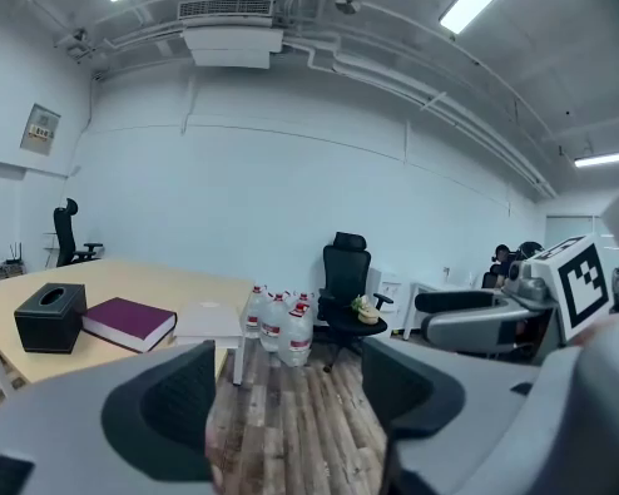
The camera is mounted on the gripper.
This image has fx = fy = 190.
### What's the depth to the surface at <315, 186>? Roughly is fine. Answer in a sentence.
The depth is 1.9 meters.

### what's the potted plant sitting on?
The plant is on the seat of a black office chair.

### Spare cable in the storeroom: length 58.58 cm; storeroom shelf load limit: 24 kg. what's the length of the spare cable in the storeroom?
58.58 cm

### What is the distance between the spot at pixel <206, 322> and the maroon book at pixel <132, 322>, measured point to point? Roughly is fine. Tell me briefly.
0.2 meters

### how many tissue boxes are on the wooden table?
There is one tissue box on the table.

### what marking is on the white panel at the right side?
A black and white square fiducial marker

